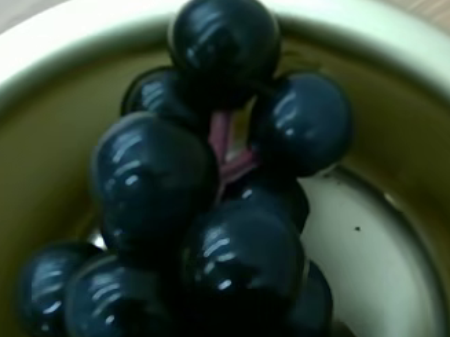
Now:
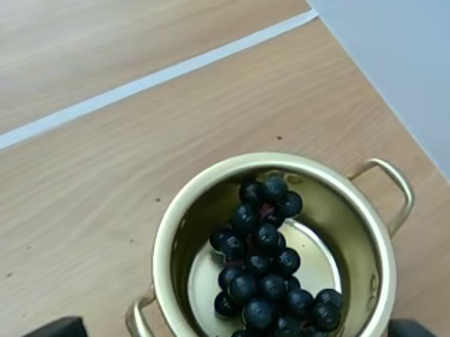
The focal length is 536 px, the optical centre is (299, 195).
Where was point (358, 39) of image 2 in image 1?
out of view
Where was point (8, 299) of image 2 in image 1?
out of view
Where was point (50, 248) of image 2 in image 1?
out of view
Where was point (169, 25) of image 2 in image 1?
out of view
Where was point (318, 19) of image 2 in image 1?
out of view
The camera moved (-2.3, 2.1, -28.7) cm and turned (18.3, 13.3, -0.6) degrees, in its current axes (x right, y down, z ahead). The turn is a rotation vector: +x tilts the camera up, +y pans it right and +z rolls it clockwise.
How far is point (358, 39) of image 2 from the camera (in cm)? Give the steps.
In image 1: out of view, so can't triangulate
Depth by eye ≈ 51.5 cm
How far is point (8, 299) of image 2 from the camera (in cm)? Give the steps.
In image 1: out of view, so can't triangulate
Depth by eye ≈ 38.1 cm
